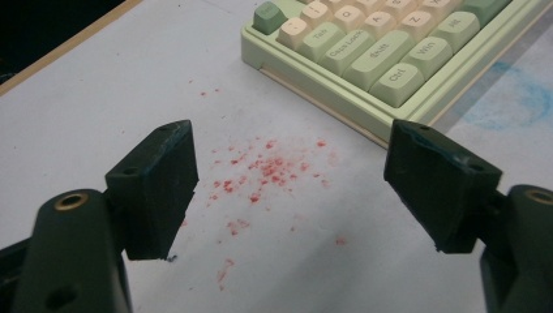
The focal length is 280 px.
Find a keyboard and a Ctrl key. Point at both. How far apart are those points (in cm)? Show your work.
Keyboard: pixel (381, 59), depth ≈ 14.9 cm
Ctrl key: pixel (398, 84), depth ≈ 13.9 cm
Gap across the image ≈ 1.6 cm
Depth gap = 14.9 - 13.9 = 1.0 cm
Distance = √(gap across the image² + depth gap²) = √(1.6² + 1.0²) = 1.9 cm
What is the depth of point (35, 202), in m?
0.21
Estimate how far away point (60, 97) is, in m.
0.29
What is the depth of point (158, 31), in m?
0.30
